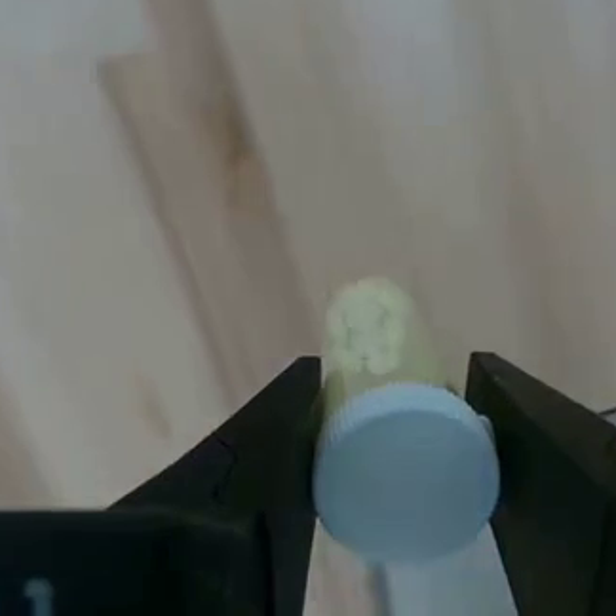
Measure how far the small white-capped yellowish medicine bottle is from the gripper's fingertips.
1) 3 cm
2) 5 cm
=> 1
